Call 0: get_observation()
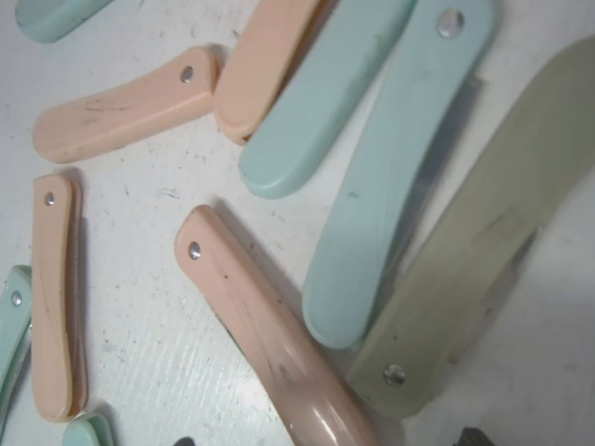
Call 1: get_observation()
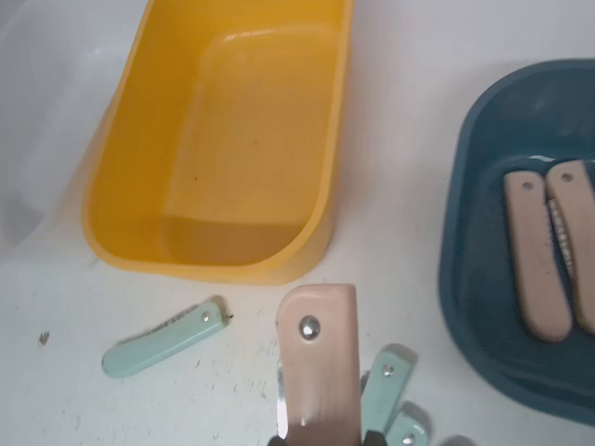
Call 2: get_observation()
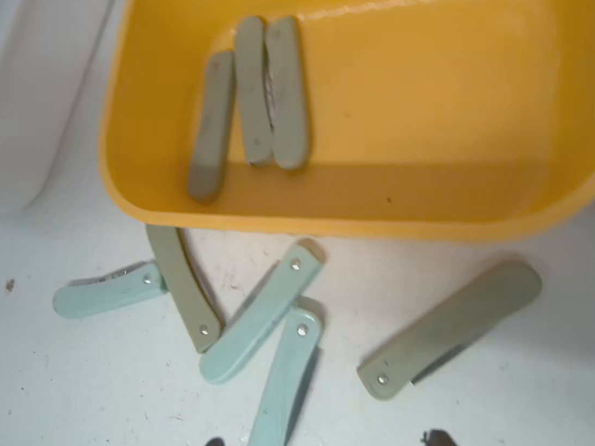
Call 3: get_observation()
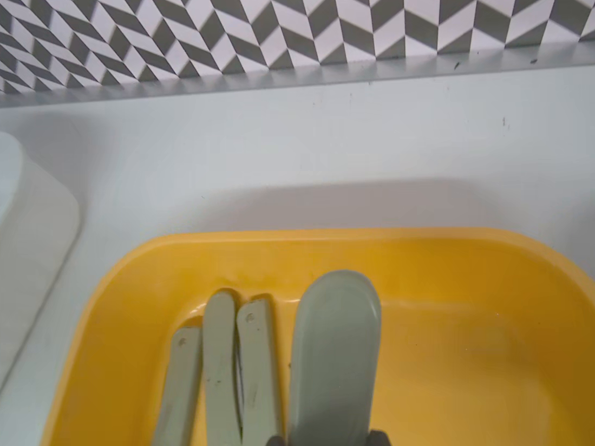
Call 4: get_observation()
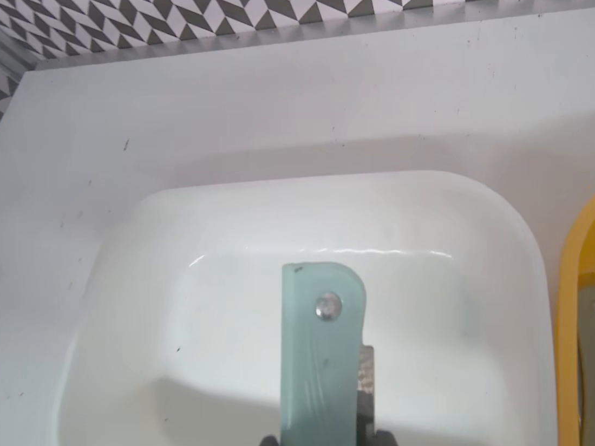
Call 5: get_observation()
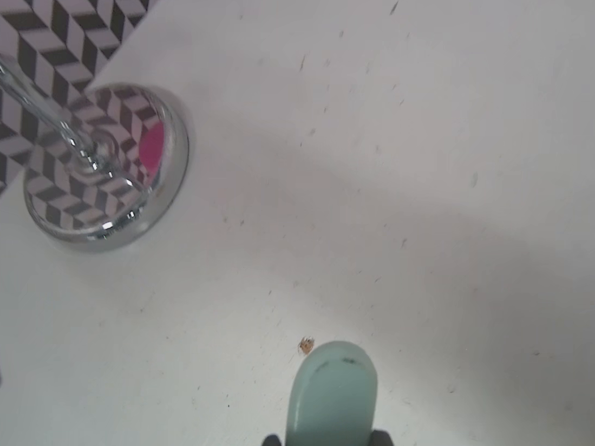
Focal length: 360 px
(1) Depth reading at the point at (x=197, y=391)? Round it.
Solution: Looks like 9in.
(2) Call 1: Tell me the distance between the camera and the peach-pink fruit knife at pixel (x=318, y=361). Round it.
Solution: It's about 3in away.
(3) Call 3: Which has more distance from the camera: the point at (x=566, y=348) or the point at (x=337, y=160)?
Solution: That would be the point at (x=337, y=160).
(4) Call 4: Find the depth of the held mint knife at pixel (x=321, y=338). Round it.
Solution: 3in.
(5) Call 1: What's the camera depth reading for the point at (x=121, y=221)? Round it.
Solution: About 11in from the camera.
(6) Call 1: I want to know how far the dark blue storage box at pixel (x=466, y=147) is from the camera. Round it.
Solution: Maybe 9in.
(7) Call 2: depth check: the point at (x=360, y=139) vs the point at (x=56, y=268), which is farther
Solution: the point at (x=56, y=268)
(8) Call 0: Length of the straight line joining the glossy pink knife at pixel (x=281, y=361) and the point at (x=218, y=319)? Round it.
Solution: Roughly 1in.
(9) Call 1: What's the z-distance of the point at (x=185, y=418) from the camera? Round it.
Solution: Approximately 9in.
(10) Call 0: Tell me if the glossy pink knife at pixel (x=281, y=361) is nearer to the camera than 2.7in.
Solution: no
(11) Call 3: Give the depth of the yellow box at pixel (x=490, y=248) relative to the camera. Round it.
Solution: About 6in.
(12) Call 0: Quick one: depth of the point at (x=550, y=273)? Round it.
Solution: About 3in from the camera.
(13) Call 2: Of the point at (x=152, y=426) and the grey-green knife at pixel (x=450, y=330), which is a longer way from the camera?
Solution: The point at (x=152, y=426), I'd say.
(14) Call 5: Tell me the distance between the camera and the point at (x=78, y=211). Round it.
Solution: About 12in from the camera.
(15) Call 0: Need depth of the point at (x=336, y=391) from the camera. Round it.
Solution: 4in or so.
